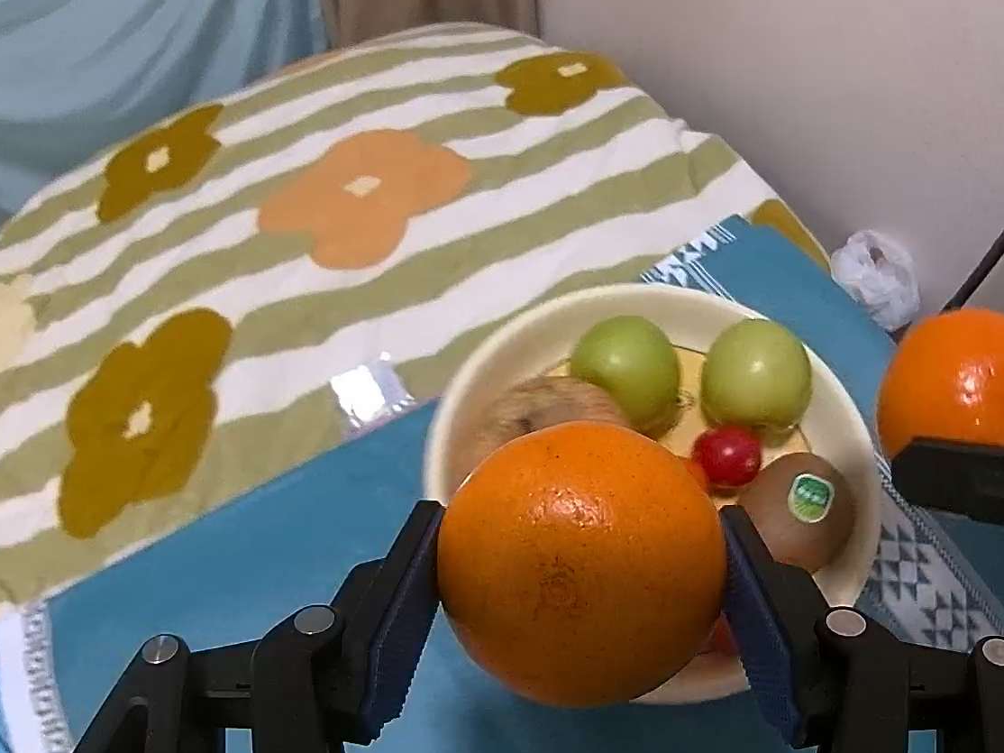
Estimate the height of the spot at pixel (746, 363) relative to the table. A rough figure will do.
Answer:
Measured up from the table, the spot at pixel (746, 363) is at 2 inches.
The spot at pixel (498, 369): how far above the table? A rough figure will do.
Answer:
The spot at pixel (498, 369) is 1 inch above the table.
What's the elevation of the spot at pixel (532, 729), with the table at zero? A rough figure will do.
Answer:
The spot at pixel (532, 729) is 0 inches above the table.
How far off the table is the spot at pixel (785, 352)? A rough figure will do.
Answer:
Relative to the table, the height of the spot at pixel (785, 352) is 2 inches.
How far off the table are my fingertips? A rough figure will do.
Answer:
The fingertips are 4 inches off the table.
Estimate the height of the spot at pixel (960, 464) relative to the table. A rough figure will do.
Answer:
Measured up from the table, the spot at pixel (960, 464) is at 6 inches.
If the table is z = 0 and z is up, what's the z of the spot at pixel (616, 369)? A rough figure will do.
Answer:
The spot at pixel (616, 369) is 2 inches above the table.
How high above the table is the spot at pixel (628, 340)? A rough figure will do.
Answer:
The spot at pixel (628, 340) is 2 inches above the table.
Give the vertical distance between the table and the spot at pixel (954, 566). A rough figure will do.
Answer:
Relative to the table, the height of the spot at pixel (954, 566) is 0 inches.
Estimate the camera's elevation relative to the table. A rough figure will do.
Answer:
The camera is 9 inches above the table.
